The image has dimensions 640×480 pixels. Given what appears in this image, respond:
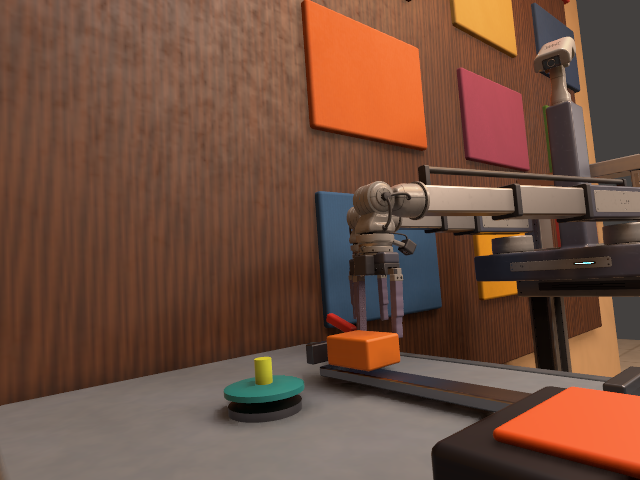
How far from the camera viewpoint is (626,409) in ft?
0.913

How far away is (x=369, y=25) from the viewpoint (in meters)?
1.606

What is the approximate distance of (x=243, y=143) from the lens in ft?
3.957

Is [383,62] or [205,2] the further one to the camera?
[383,62]

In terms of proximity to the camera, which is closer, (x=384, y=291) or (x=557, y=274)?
(x=384, y=291)

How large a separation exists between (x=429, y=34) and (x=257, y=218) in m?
1.217

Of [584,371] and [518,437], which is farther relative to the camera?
[584,371]

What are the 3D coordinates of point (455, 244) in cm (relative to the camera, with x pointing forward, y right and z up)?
(181.6, 56.3, -1.9)

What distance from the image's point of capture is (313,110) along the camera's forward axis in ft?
4.454

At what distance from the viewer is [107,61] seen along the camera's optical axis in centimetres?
99.6

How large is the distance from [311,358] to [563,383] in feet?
1.340

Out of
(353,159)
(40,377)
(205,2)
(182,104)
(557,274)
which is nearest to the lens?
(40,377)

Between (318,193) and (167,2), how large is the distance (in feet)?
2.102

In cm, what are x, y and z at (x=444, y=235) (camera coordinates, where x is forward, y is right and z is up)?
(177.2, 50.5, 1.8)

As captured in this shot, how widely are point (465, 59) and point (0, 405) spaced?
209.4cm

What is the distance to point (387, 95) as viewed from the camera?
1591 mm

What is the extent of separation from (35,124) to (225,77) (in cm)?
48.7

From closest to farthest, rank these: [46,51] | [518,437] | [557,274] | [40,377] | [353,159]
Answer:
[518,437]
[40,377]
[46,51]
[557,274]
[353,159]

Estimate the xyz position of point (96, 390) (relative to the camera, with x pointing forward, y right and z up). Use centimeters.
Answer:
(85.8, -43.9, -29.6)

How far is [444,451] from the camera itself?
0.261m

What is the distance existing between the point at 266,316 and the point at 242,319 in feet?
0.245

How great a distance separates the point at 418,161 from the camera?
1.712 m

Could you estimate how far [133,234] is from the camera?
3.259 ft
